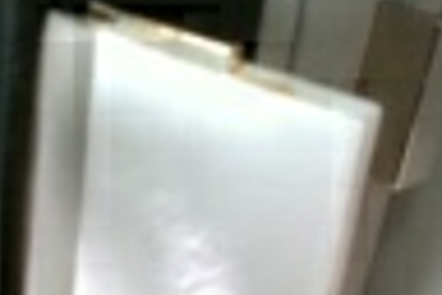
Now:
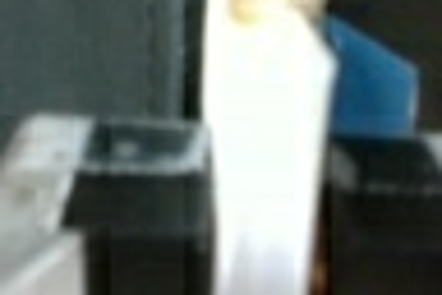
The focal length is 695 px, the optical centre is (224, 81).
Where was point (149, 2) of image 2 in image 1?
out of view
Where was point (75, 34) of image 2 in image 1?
out of view
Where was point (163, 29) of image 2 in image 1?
out of view
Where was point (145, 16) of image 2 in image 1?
out of view
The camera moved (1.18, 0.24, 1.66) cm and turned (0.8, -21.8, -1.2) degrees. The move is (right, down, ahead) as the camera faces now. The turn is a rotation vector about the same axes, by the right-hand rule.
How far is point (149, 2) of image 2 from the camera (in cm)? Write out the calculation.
Same point in image 1: out of view, so can't triangulate
Depth: about 7.2 cm
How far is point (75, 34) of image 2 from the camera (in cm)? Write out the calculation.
Same point in image 1: out of view, so can't triangulate
Depth: about 9.8 cm
